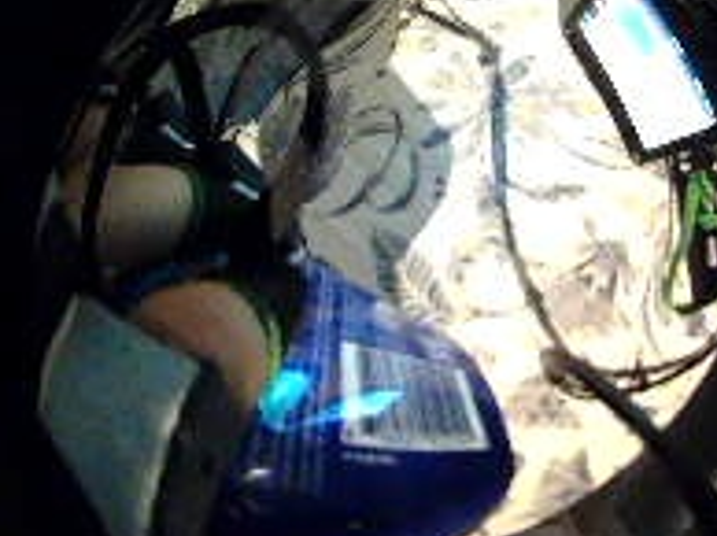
Operator: how far is the surface at column 456, row 42 from the surface at column 681, row 112 in real life
I need it in millimetres. A rough figure will do.
Robot: 156 mm
Operator: If I'm looking through this camera, how far away is the surface at column 404, row 253 (millimetres)? A rough figure will do.
Robot: 188 mm
Operator: Can you tell me which is farther away, the surface at column 530, row 86 or the surface at column 345, row 72?
Robot: The surface at column 345, row 72
Operator: Is the surface at column 334, row 227 more than 440 mm from where the picture was taken? (yes/no)
Robot: No
Operator: Need depth of the surface at column 681, row 112 from the camera. I need it in millimetres. A rough figure will do.
Robot: 89 mm
